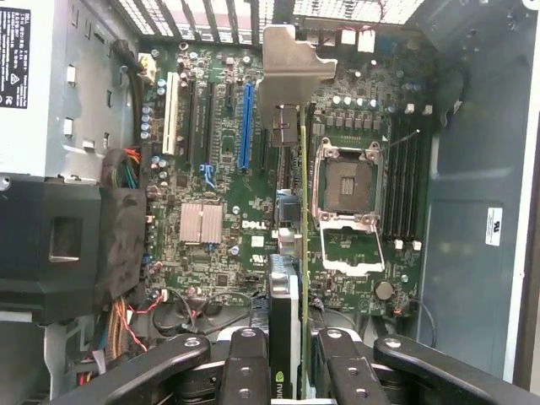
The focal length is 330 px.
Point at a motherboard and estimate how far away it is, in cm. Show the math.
Pixel: (224, 189)
Opposite edges: (152, 168), (426, 176)
Apparent size = √((426 − 152)² + (176 − 168)²) = 274 px
Real size ≈ 30.2 cm
Distance from the camera = focal length × real size / apparent size = 330 × 30.2 / 274 = 36.4 cm
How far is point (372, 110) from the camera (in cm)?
36.7
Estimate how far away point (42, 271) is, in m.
0.222
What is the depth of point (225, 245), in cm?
36.8
